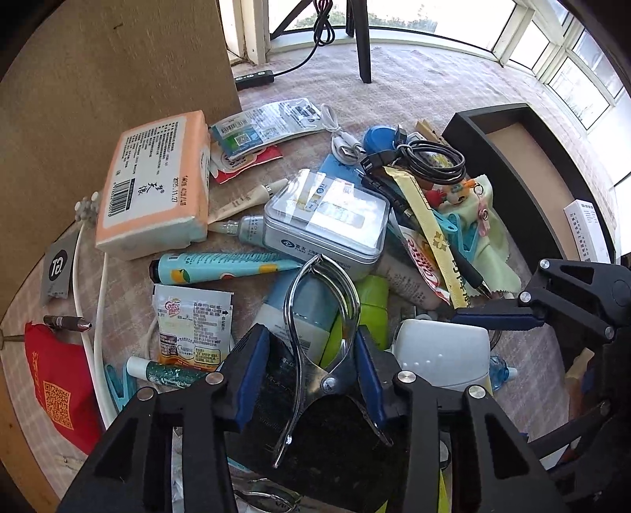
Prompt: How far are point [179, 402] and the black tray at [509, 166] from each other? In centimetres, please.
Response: 30.3 cm

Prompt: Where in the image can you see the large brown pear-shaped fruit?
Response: No large brown pear-shaped fruit in this image

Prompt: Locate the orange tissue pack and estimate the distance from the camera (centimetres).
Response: [158, 186], 12.8 cm

